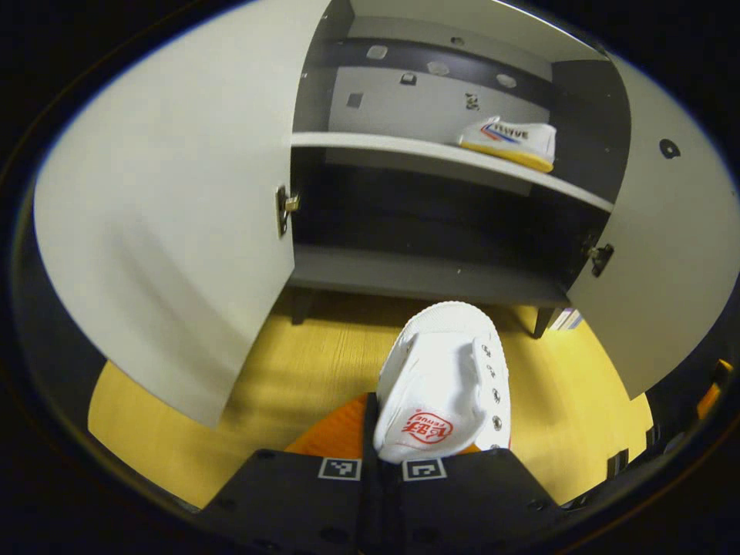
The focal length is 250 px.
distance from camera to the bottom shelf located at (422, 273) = 0.34 m.
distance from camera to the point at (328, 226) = 0.44 m.
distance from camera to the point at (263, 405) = 0.27 m.
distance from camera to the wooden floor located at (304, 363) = 0.34 m.
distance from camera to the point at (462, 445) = 0.07 m.
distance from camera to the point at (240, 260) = 0.19 m.
